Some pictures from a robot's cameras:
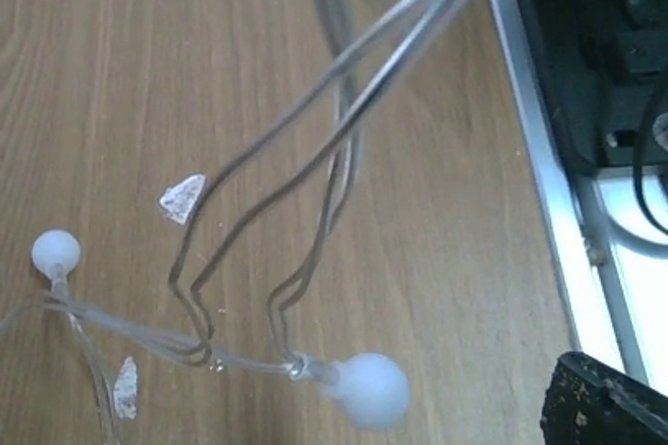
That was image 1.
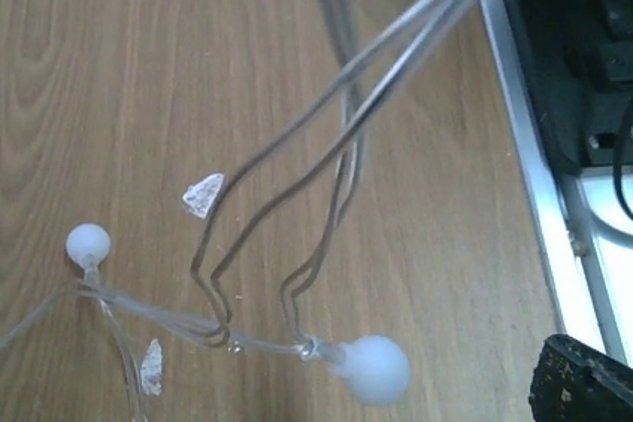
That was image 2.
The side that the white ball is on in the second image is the left.
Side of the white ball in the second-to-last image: left.
